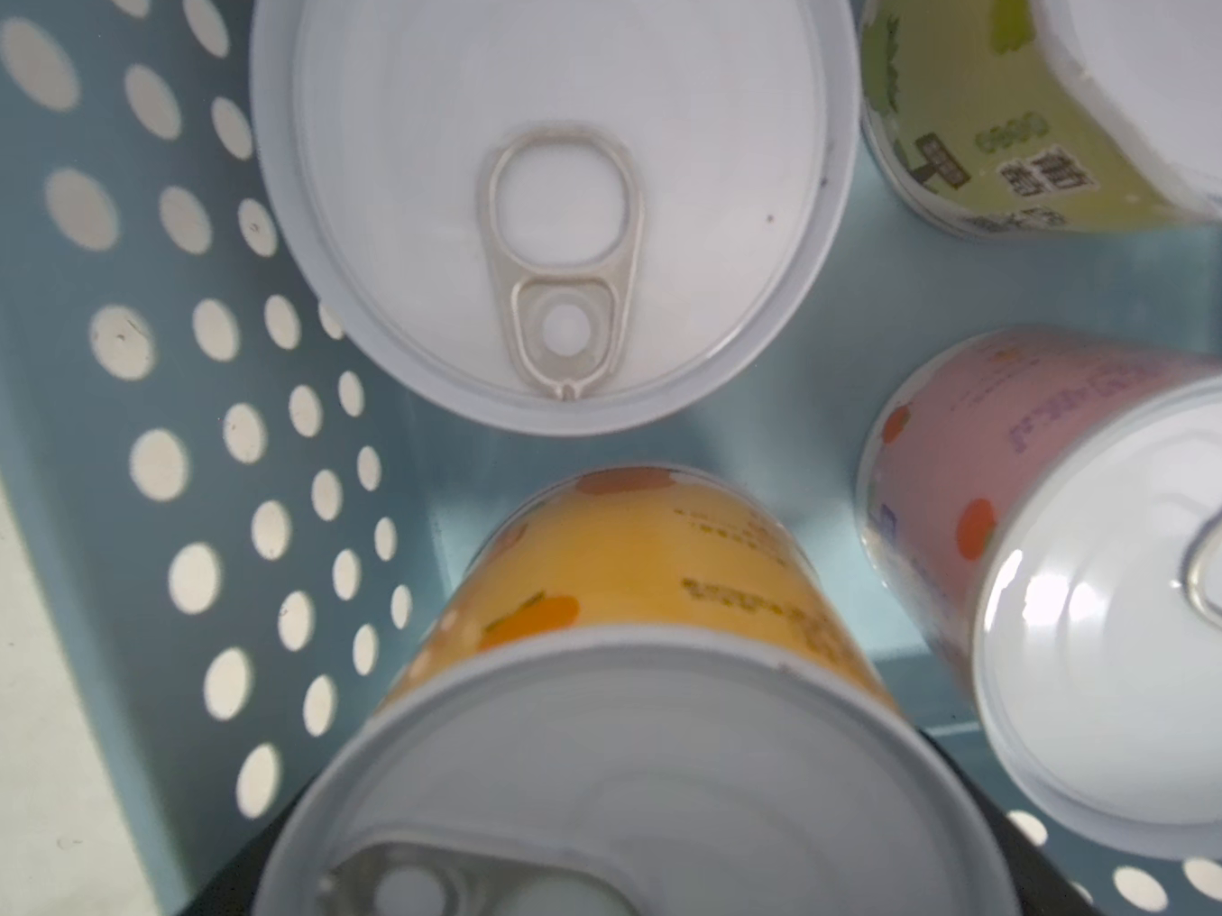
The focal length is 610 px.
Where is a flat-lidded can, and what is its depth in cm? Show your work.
Pixel: (1176, 543)
Edge pixels: (1142, 852), (1211, 358)
Span in the image = sqrt((1211 - 1142)^2 + (852 - 358)^2) = 499 px
Real span ≈ 7.6 cm
Distance from the camera = focal length * real span / span in the image = 610 * 7.6 / 499 = 9.3 cm
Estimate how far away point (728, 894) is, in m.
0.056
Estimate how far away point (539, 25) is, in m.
0.076
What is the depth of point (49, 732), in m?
0.168
